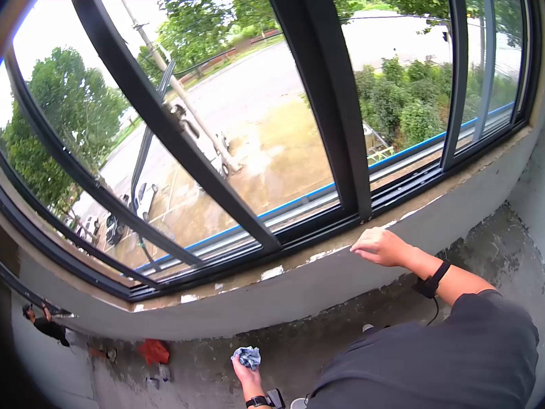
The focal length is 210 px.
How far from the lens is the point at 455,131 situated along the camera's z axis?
430 millimetres

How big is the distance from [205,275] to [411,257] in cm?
70.2

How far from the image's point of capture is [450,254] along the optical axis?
1.226 m

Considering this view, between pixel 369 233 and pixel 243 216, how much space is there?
0.319 m

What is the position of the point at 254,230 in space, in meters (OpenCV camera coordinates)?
(-0.052, 0.072, 0.590)

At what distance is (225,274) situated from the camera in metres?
0.759

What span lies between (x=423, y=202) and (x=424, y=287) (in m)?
0.327

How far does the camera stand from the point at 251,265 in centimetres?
74.8

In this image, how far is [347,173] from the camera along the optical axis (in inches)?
19.20

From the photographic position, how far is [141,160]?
84.4 centimetres

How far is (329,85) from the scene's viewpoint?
30.9 cm

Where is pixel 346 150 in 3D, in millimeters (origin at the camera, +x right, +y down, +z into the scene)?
(158, -116, 426)

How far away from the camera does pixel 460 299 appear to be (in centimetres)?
23.8

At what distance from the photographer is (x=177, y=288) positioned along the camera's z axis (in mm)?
797

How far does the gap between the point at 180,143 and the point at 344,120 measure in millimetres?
309

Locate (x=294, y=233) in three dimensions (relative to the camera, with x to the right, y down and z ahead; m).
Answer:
(0.074, 0.099, 0.701)

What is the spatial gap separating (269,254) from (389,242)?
0.425 meters
